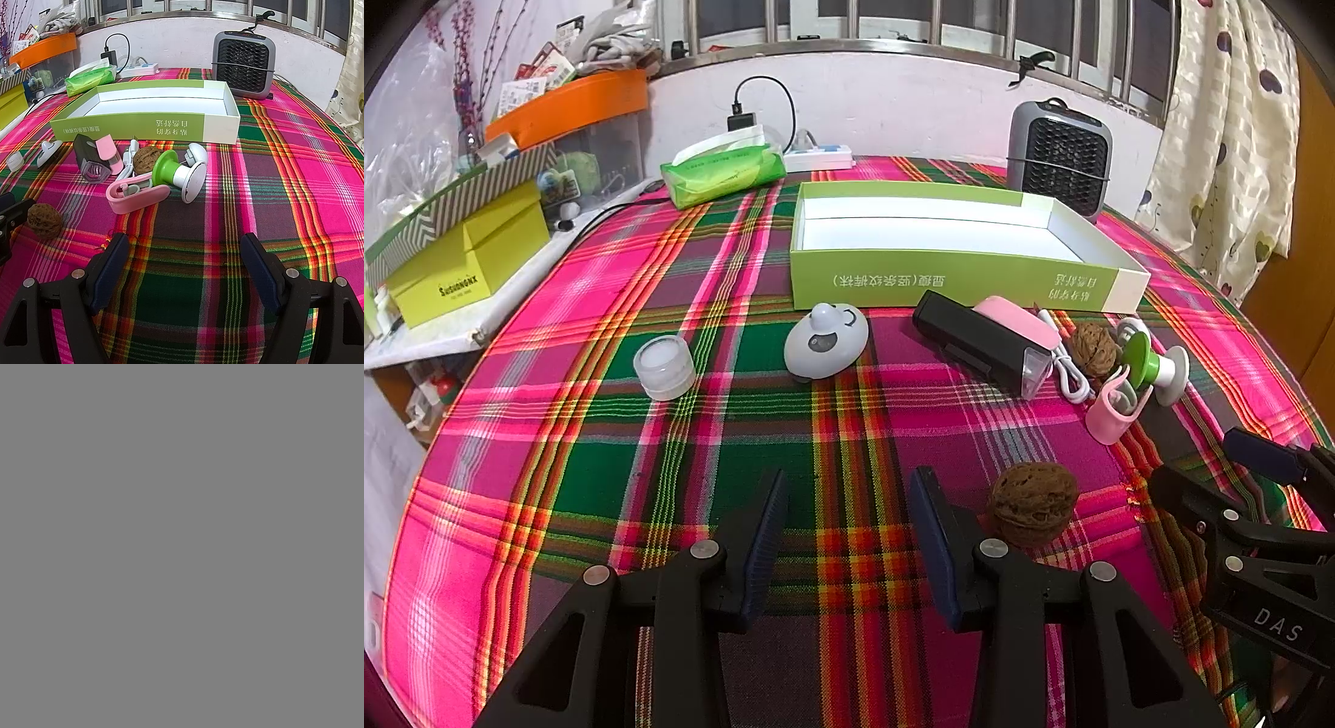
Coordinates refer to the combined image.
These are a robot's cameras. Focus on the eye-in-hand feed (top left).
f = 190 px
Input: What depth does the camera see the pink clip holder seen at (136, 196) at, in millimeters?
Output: 131 mm
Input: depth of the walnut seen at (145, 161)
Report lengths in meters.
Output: 0.154 m
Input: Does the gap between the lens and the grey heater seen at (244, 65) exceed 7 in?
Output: yes
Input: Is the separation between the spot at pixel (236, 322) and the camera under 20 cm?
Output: yes
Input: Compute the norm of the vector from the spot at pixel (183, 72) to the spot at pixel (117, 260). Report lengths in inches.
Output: 21.3 in
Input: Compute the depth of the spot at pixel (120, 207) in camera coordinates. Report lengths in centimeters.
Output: 13.2 cm
